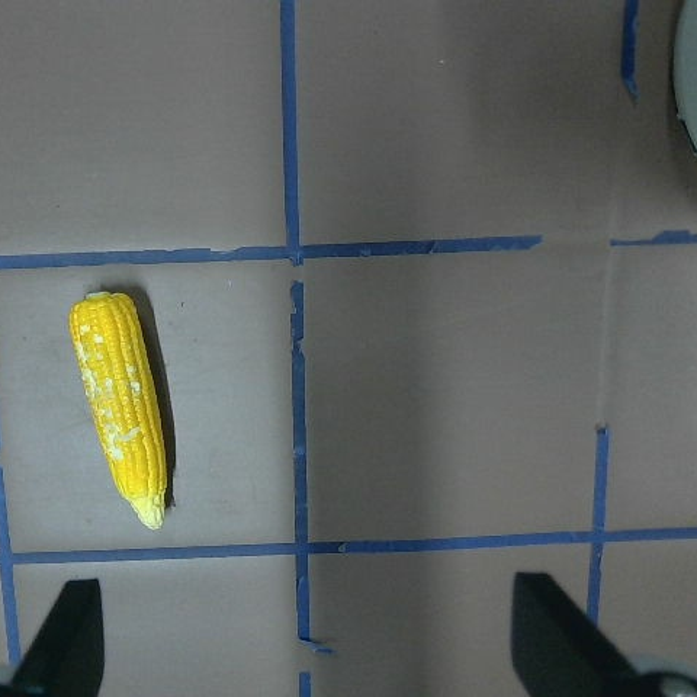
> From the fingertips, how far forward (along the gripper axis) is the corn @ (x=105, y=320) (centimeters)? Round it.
31 centimeters
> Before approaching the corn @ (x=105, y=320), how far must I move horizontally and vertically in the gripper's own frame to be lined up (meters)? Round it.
0.11 meters left and 0.04 meters up
